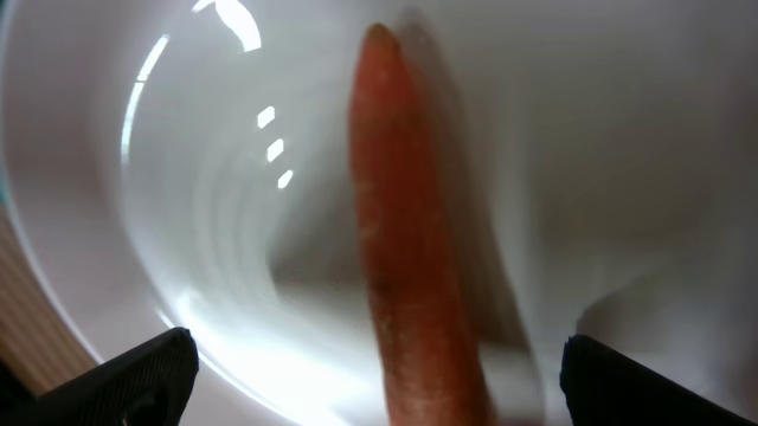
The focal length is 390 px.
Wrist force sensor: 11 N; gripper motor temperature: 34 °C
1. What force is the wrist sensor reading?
The wrist force sensor reads 11 N.
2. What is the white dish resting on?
A brown, wood-like surface
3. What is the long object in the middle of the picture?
It is an orange carrot.
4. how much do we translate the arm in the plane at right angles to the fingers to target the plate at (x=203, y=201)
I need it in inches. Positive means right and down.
(-1.8, -1.2)
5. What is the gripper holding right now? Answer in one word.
Nothing
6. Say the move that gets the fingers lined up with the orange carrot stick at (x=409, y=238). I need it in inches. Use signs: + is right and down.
(0.3, -1.1)
